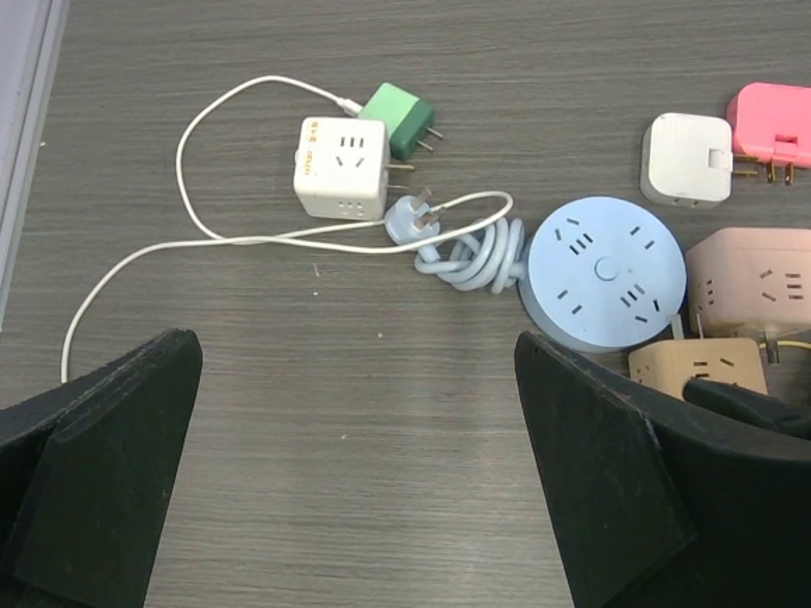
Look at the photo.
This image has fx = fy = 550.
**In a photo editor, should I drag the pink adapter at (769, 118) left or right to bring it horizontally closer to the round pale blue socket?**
left

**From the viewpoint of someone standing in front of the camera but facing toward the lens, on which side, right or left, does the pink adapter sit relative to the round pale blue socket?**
left

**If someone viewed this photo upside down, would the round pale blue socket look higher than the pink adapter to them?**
yes

